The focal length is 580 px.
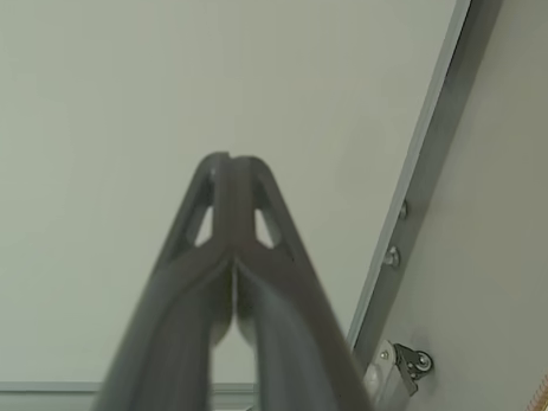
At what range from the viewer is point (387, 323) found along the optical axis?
1153 mm

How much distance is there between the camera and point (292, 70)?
2.647 feet

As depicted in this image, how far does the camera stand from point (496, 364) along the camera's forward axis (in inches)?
33.48

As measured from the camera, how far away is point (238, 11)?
74.4 cm

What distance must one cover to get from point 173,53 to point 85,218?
0.995ft

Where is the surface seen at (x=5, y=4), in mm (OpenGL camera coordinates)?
(-338, 251, -679)

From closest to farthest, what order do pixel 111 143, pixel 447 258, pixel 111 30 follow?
1. pixel 111 30
2. pixel 111 143
3. pixel 447 258

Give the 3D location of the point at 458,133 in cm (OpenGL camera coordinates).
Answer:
(28.7, 11.4, -93.6)

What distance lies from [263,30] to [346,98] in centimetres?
16.6

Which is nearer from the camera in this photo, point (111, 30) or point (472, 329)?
point (111, 30)

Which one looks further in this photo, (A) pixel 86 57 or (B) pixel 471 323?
(B) pixel 471 323

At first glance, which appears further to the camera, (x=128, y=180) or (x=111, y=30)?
(x=128, y=180)

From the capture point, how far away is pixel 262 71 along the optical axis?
801 mm

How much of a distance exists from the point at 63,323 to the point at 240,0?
63.3cm

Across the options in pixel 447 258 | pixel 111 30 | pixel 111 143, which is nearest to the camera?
pixel 111 30

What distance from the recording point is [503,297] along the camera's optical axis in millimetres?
833

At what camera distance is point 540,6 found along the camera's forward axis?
75.1cm

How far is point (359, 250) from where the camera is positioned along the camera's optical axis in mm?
1029

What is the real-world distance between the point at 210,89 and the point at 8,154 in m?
0.305

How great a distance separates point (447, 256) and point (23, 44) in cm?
70.7

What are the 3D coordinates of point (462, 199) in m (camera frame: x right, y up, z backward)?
(0.283, 0.011, -0.923)

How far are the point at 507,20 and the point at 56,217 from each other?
71.8 centimetres

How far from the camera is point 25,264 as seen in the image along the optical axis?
92.1 cm
